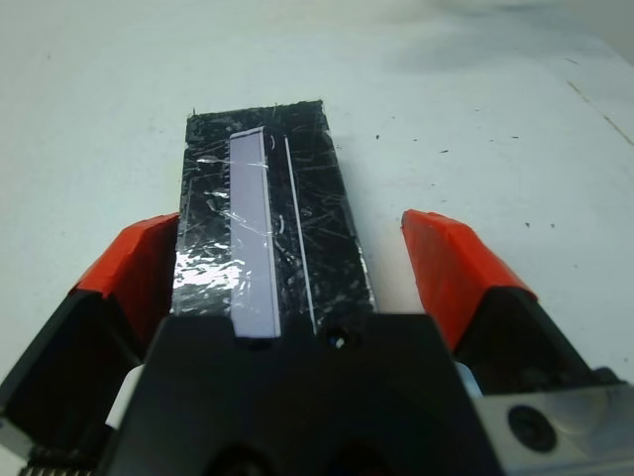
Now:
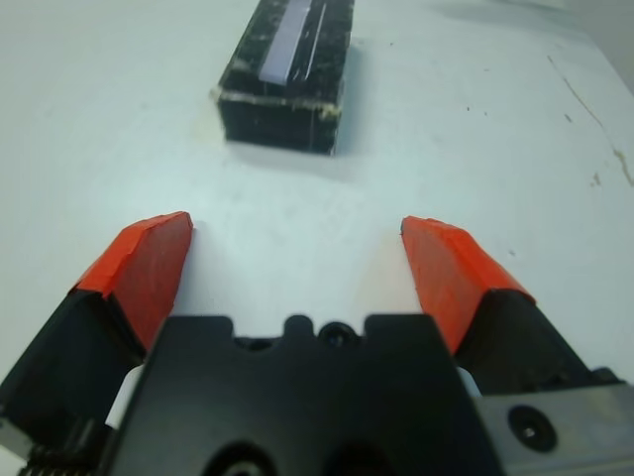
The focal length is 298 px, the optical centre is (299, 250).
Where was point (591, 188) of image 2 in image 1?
out of view
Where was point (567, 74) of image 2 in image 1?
[599, 119]
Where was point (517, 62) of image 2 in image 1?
[536, 124]
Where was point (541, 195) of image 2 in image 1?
out of view
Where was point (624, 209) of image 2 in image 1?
out of view
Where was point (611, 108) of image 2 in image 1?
out of view
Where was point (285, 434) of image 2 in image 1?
on the gripper
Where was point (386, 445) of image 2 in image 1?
on the gripper
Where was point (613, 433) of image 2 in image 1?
on the gripper
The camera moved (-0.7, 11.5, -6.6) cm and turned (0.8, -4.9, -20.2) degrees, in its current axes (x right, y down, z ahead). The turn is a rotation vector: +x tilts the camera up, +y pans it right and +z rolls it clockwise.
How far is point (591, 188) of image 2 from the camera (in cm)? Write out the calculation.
Match in image 1: out of view, so can't triangulate
Depth by eye ~ 14.6 cm
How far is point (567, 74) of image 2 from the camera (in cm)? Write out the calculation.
Match in image 1: (599, 119)
Lens distortion: too large to triangulate
Depth by eye ~ 19.8 cm
